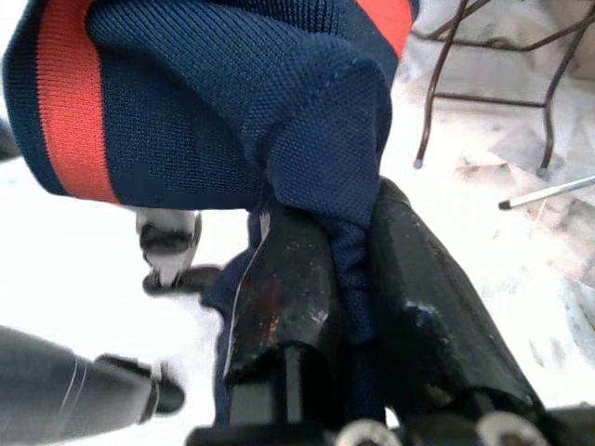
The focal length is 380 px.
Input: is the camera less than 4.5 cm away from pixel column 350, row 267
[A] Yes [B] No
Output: [B]
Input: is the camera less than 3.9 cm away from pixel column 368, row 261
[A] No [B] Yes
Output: [A]
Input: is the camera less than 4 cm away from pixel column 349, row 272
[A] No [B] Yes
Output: [A]
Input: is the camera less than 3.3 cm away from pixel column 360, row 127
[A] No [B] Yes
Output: [A]
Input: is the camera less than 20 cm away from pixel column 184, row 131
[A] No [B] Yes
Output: [B]
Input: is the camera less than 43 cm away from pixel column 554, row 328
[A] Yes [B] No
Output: [B]
